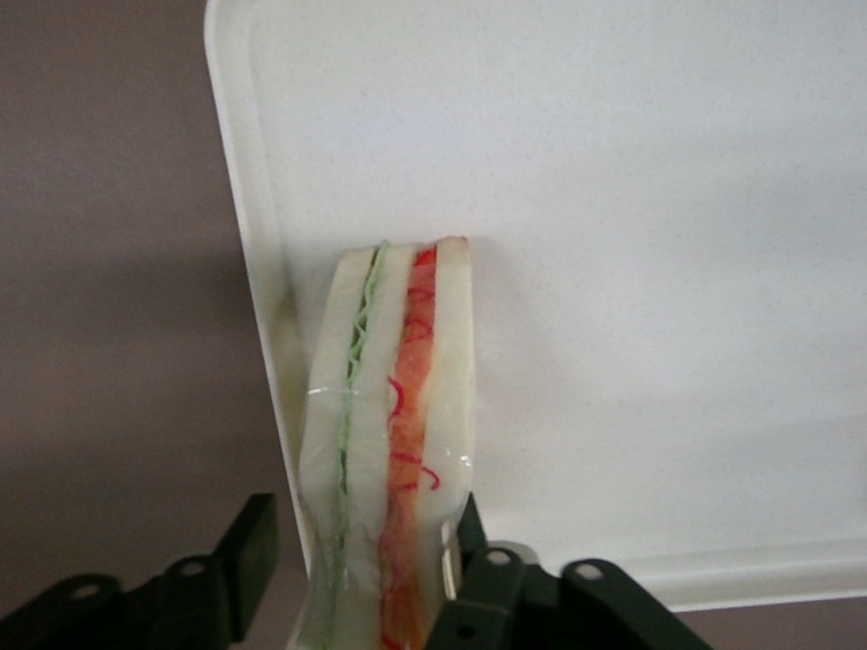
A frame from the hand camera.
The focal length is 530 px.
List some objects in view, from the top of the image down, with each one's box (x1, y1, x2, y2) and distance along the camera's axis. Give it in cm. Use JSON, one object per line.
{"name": "white plastic tray", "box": [206, 0, 867, 609], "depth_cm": 19.2}
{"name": "wrapped sandwich", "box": [294, 237, 473, 650], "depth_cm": 13.5}

